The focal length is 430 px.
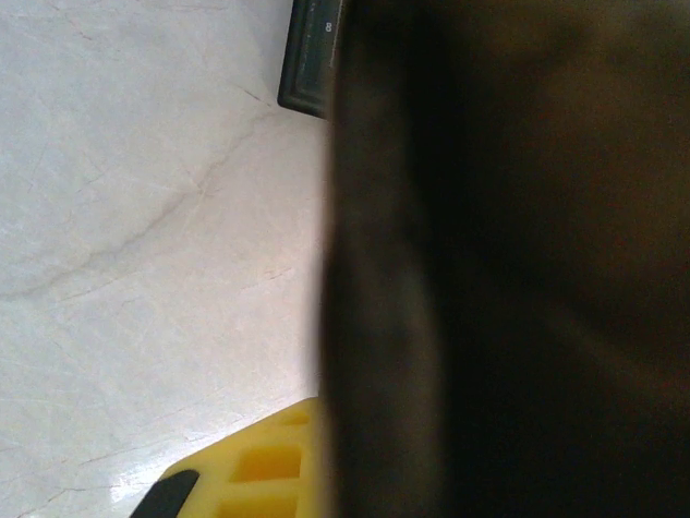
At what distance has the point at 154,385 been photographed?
0.843ft

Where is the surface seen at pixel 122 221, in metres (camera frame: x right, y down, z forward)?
(-0.127, -0.021, 0.241)

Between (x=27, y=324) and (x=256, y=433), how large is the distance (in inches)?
8.59

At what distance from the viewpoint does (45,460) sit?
236 millimetres

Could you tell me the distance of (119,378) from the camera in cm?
24.8

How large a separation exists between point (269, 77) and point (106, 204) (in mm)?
124

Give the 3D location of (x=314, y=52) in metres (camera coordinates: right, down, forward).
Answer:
(-0.017, -0.114, 0.237)

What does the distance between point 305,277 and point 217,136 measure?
0.11m

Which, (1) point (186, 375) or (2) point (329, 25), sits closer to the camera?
(2) point (329, 25)

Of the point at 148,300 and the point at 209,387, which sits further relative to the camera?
the point at 209,387

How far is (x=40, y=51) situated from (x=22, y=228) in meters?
0.09

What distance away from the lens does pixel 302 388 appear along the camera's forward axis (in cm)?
29.9

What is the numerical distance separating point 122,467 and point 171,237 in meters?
0.14

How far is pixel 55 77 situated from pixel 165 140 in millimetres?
60

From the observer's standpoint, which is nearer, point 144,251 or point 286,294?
point 144,251

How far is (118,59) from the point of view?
23.2 cm

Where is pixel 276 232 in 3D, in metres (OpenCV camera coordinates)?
(-0.045, -0.017, 0.280)

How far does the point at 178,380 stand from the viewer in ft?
0.86

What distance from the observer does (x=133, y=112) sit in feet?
0.78

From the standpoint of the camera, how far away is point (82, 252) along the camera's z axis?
0.767 ft

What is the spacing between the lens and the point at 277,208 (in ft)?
0.91
